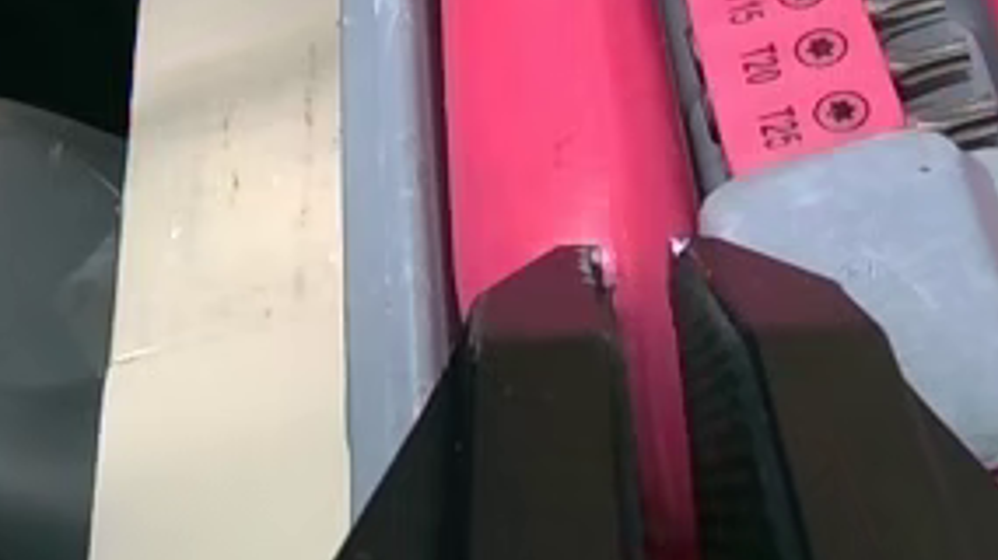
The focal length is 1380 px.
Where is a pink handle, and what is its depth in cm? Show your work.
Position in the image: (555, 138)
Opposite edges: (450, 206), (695, 195)
Size in the image = sqrt((695 - 450)^2 + (206 - 195)^2) = 245 px
Actual size ≈ 2.2 cm
Depth = focal length * actual size / size in the image = 1380 * 2.2 / 245 = 12.4 cm
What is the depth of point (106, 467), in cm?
14.6
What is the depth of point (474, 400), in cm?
7.5
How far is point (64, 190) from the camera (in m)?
0.28
